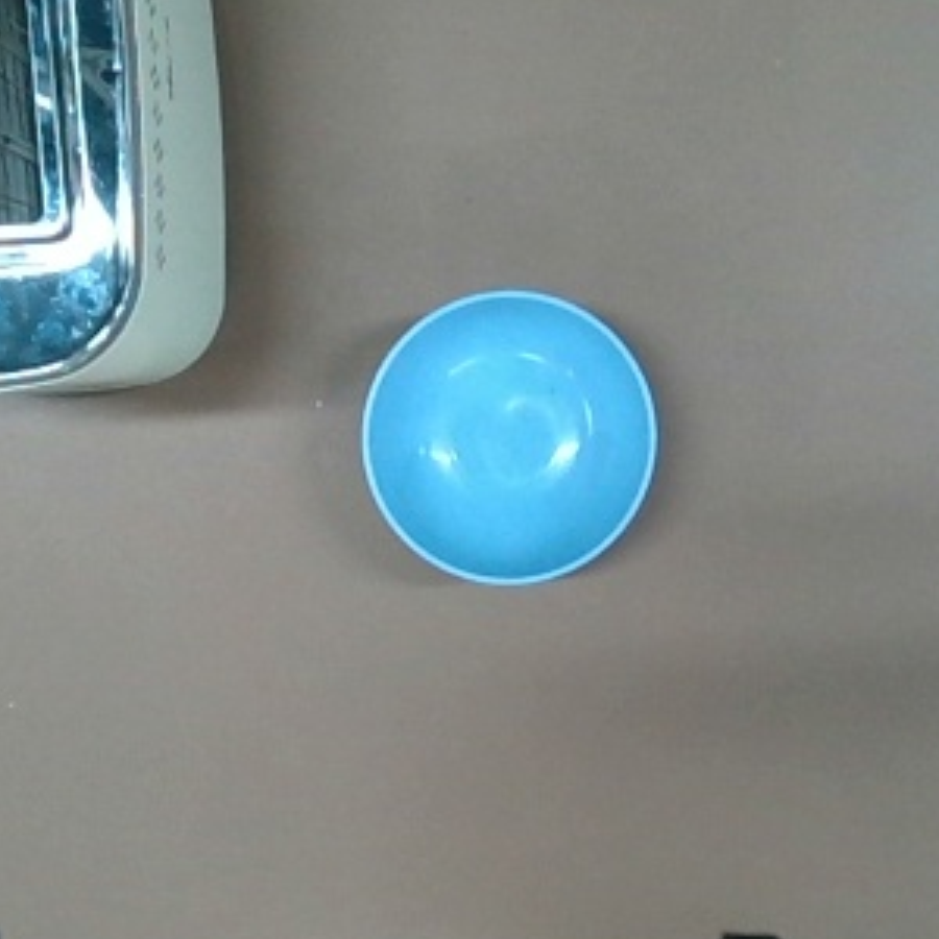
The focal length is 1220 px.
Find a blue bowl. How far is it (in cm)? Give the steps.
Position in the image: (511, 408)
Opposite edges: (364, 438), (655, 438)
Size in pixels = 655 - 364 = 291 px
Actual size ≈ 13.9 cm
Distance = focal length × actual size / size in pixels = 1220 × 13.9 / 291 = 58.3 cm
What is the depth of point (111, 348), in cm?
45.1
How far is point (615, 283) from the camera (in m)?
0.604
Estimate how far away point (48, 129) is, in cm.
43.1
